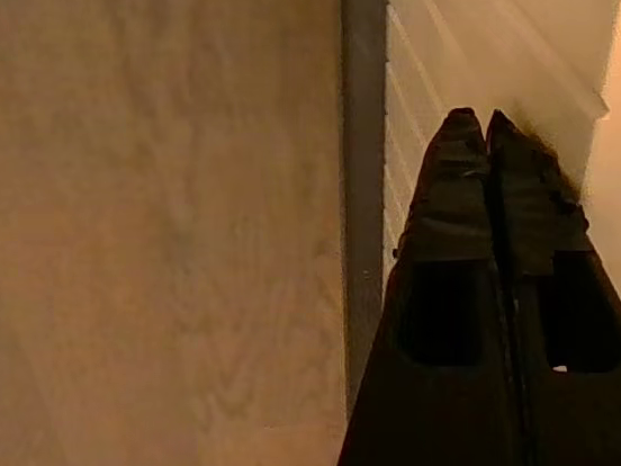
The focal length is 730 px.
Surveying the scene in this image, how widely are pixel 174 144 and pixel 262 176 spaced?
2.82 inches

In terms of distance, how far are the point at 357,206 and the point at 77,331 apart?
265 mm

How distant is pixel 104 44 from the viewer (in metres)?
0.504

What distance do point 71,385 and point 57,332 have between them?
6.7 centimetres

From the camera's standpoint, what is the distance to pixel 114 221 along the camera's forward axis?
596 mm

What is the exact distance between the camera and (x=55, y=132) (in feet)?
1.774

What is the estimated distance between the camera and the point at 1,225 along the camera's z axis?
585 mm

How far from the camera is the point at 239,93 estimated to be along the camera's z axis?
53.6 cm

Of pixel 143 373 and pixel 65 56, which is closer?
pixel 65 56

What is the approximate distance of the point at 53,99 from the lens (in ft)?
1.724

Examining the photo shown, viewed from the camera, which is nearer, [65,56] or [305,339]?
[65,56]

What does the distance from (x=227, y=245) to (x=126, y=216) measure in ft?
0.277

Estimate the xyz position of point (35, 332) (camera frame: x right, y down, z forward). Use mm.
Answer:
(-229, 82, 658)

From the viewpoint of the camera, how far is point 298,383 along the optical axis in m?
0.749

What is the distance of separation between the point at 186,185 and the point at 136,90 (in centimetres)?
8.8

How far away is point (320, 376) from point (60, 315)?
0.823ft

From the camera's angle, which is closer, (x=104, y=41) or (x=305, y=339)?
(x=104, y=41)

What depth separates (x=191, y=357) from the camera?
0.704 m

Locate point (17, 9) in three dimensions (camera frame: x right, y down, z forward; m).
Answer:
(-0.185, -0.144, 0.483)

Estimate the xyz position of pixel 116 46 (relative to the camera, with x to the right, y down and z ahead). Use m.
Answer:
(-0.129, -0.127, 0.504)

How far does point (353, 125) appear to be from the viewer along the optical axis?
0.551 m
